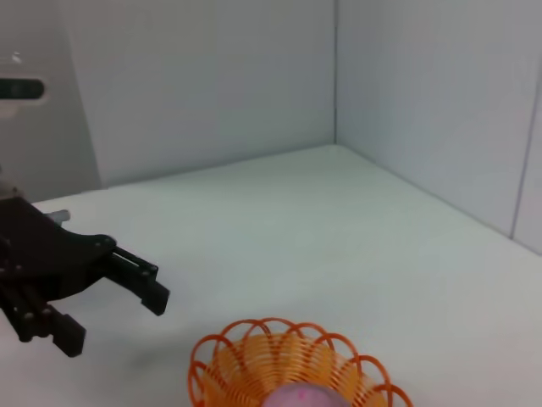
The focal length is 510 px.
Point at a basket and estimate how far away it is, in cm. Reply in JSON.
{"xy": [246, 360], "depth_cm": 39.3}
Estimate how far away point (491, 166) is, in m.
0.576
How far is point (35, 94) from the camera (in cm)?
38.0
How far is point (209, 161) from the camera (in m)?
0.814
